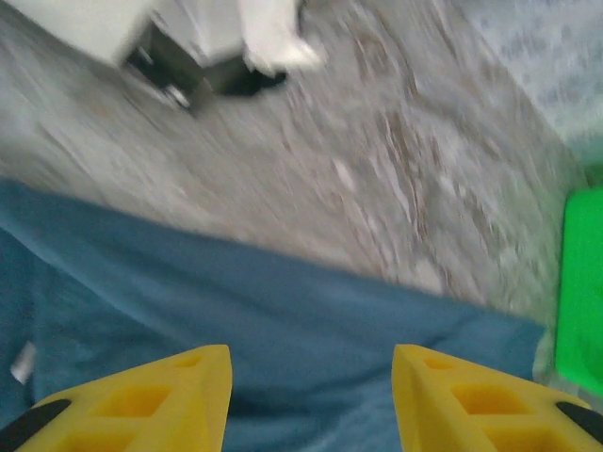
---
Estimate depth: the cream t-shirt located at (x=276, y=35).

217 millimeters

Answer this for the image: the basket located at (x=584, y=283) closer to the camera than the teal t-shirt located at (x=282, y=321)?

no

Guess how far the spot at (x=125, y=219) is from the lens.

225 millimeters

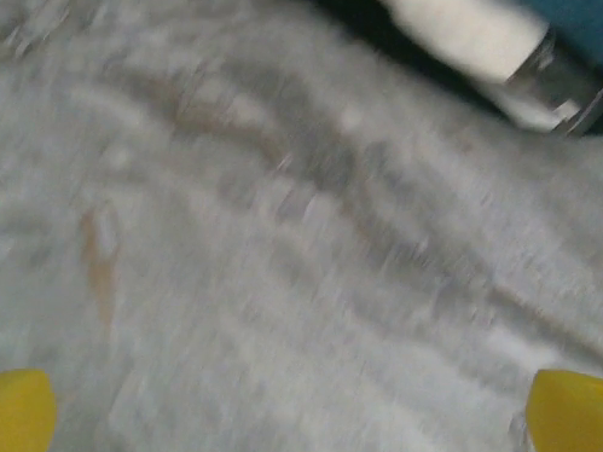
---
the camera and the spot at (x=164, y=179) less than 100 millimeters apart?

no

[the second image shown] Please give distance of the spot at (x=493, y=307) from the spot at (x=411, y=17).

142 millimeters

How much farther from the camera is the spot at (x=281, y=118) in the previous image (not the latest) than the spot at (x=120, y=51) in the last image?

75 millimeters

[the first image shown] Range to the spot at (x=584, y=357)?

559 millimeters

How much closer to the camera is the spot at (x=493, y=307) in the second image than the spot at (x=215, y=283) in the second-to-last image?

37 millimeters

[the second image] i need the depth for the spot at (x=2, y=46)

199 millimeters

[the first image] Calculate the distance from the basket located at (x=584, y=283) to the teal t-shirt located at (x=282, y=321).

532 millimeters

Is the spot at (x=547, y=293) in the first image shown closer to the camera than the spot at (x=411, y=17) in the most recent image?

no

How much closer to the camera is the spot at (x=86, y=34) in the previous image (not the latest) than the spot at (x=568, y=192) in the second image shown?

101 millimeters

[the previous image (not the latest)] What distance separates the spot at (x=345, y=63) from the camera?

329 millimeters

